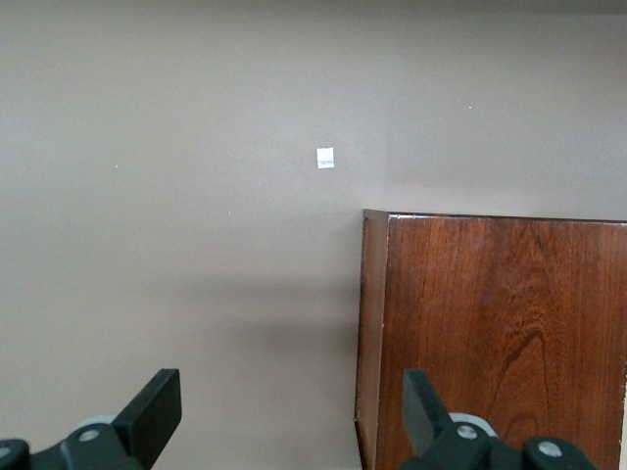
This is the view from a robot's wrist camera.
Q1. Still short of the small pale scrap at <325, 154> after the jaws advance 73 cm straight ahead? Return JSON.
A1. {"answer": false}

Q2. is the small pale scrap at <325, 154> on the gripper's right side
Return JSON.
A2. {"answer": true}

